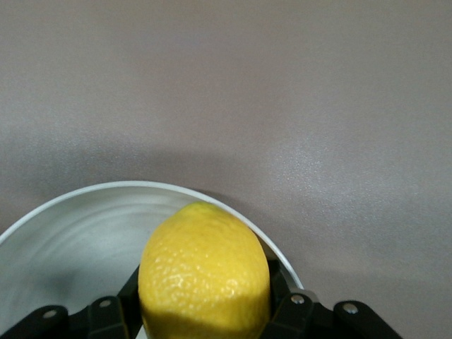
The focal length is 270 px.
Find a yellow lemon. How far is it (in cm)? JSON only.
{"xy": [205, 271], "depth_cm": 11.2}
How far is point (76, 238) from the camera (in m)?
0.171
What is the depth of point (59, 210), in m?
0.160
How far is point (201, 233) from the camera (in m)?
0.123
